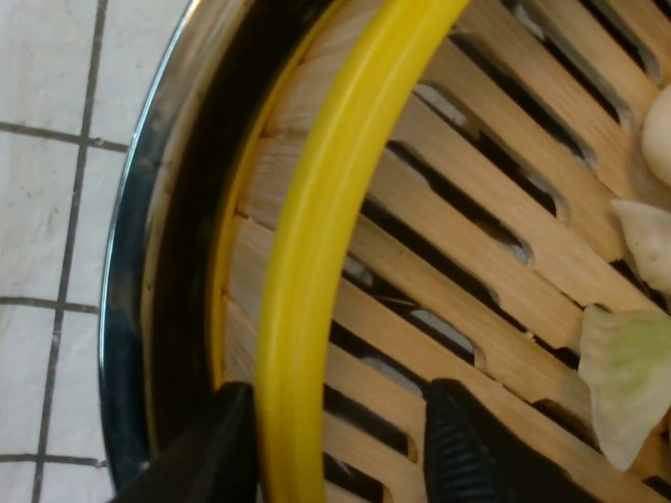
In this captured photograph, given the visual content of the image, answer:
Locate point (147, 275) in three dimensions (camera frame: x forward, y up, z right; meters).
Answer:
(0.120, -0.005, -0.036)

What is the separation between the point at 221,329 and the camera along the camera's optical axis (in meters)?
0.13

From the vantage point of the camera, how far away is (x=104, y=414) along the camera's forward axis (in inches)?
4.81

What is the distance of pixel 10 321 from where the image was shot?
18.2 cm

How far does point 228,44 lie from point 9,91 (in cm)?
8.7

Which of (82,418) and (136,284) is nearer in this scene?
(136,284)

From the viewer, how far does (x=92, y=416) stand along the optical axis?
0.629ft

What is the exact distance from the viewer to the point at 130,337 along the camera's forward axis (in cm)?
12.1

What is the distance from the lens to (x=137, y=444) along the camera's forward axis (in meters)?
0.12

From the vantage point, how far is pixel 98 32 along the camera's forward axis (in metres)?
0.17

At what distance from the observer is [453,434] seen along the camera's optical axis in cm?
9.8

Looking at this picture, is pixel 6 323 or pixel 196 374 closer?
pixel 196 374

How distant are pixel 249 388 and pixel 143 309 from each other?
0.090ft

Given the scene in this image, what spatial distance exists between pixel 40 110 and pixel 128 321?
0.281ft

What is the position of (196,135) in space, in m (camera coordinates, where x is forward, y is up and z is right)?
(0.120, 0.022, -0.026)

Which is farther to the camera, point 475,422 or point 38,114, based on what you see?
point 38,114

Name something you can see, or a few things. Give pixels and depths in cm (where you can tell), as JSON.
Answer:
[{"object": "steamer", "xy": [309, 209]}, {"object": "pot", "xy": [131, 293], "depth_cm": 12.0}]
